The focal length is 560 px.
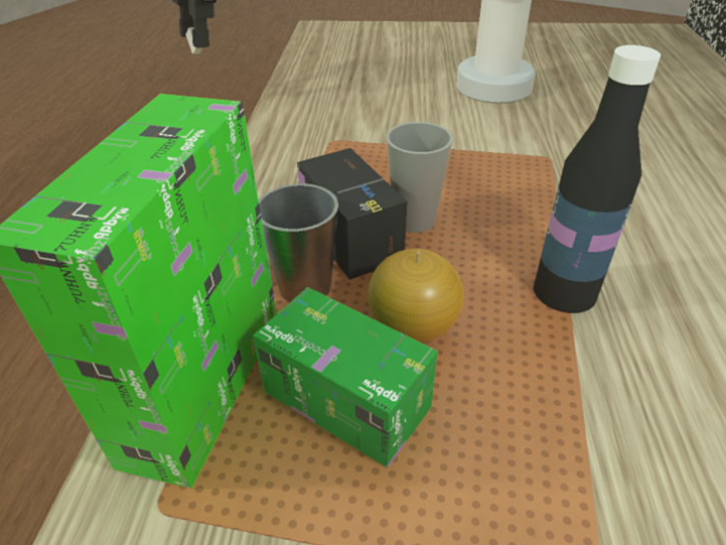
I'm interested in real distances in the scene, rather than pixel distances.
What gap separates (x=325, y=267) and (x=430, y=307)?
11.4 cm

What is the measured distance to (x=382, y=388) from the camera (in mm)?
381

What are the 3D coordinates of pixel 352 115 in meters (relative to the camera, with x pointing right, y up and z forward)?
(-0.015, 0.238, 0.852)

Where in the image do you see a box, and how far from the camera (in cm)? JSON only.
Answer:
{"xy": [359, 210], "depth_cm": 53.0}

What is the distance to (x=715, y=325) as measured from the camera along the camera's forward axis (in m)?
0.52

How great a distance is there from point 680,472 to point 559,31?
95.6cm

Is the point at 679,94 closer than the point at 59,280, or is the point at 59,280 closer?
the point at 59,280

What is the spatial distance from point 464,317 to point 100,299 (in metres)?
0.34

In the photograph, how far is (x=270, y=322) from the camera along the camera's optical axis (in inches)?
16.87

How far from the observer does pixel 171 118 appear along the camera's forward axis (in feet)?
1.21

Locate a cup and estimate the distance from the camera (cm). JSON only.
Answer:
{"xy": [300, 247], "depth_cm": 48.4}

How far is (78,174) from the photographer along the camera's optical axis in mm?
318

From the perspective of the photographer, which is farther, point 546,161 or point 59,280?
point 546,161

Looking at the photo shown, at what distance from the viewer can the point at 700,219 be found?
0.64 m

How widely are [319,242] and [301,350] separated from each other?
11.6 cm

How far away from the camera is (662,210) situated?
656 millimetres

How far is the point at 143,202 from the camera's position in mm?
295

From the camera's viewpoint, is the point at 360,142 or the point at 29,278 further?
the point at 360,142

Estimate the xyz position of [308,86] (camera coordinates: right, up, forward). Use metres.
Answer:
(-0.090, 0.310, 0.937)
